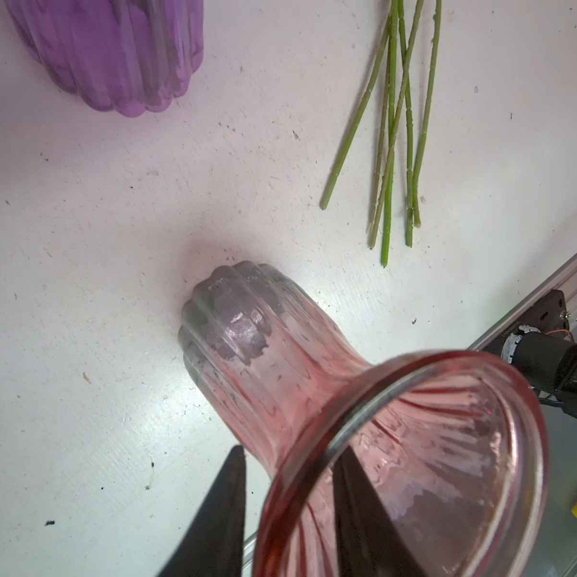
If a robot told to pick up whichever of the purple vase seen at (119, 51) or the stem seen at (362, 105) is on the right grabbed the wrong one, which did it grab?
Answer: The purple vase
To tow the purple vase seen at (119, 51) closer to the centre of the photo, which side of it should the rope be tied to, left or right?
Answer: Right
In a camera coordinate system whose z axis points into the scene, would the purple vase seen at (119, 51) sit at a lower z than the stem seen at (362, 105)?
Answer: Yes
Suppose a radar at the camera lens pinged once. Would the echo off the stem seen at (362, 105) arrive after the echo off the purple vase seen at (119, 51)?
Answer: Yes
